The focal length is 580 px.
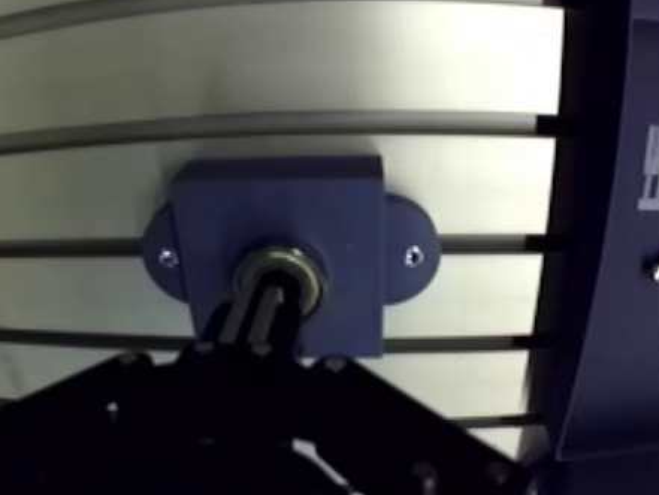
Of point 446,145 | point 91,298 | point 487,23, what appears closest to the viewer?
point 487,23

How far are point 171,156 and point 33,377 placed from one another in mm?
155

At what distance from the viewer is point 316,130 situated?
21.2 centimetres

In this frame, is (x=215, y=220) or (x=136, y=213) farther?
(x=136, y=213)

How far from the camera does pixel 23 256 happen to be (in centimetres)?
24.2

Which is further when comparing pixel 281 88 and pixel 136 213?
pixel 136 213

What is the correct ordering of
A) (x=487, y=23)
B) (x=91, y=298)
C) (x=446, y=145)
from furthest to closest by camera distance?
1. (x=91, y=298)
2. (x=446, y=145)
3. (x=487, y=23)

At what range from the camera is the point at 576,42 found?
0.616 ft

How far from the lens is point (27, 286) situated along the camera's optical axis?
9.76 inches

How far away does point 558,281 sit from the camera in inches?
9.18

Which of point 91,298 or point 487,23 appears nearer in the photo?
point 487,23

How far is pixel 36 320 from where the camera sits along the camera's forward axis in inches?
10.10

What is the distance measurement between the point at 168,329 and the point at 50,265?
63 mm

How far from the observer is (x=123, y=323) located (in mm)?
253

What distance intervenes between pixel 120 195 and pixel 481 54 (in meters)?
0.151

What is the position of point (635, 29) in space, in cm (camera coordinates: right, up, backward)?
(11.1, 8.1, -17.7)

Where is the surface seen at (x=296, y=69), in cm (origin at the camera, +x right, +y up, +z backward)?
(-1.2, 6.3, -19.8)

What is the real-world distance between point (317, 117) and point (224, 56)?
4.2cm

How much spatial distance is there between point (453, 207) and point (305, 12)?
3.64 inches

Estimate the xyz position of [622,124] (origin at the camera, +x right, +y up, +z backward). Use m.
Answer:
(0.096, 0.041, -0.168)

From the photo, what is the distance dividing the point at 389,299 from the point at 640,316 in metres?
0.117

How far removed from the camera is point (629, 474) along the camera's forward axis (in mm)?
239

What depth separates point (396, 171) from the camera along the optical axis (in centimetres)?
21.5
